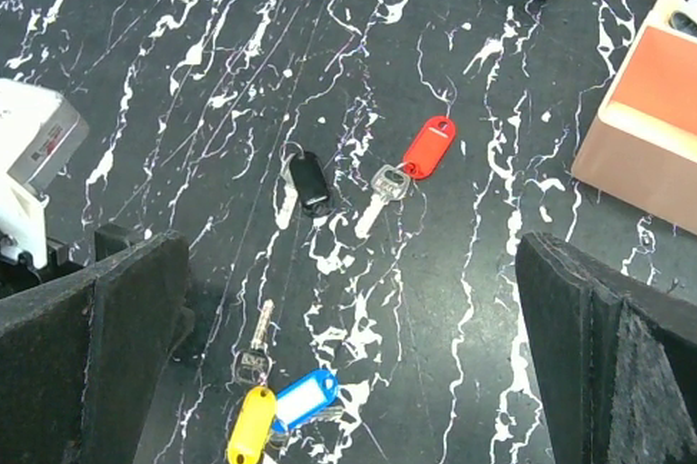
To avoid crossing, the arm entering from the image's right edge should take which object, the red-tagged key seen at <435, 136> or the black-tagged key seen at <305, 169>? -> The red-tagged key.
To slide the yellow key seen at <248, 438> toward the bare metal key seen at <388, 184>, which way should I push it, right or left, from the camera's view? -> Right.
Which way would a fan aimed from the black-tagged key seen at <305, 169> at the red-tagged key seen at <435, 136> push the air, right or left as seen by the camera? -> Right.
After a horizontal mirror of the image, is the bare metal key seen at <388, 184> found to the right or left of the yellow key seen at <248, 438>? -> Left.
